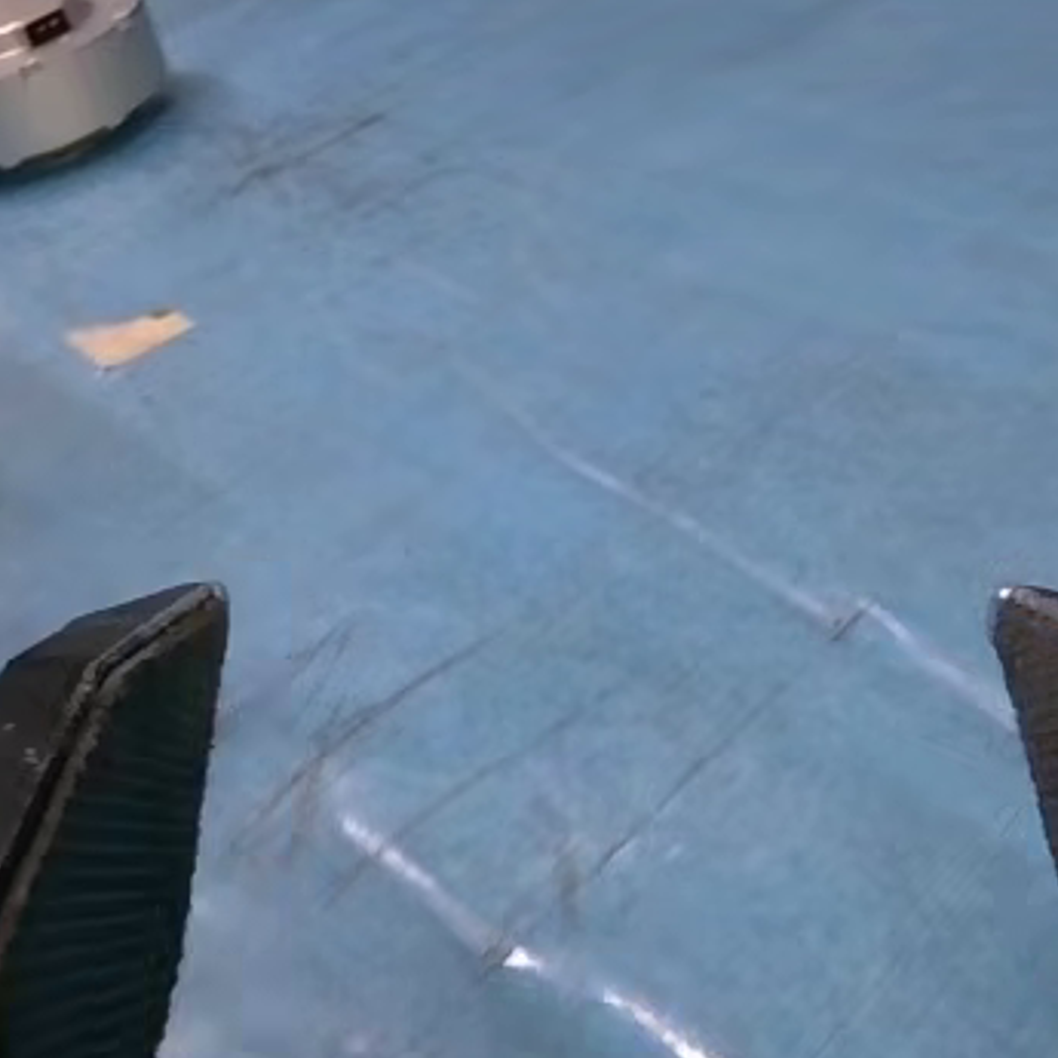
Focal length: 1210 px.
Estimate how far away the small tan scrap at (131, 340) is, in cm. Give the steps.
True size: about 2.8 cm
Edges: (76, 352), (187, 329)
Apparent size = sqrt((187 - 76)^2 + (352 - 329)^2) = 113 px
Depth = focal length * true size / apparent size = 1210 * 2.8 / 113 = 30.0 cm
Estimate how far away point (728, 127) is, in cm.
30.9
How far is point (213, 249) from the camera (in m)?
0.318
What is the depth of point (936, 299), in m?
0.232
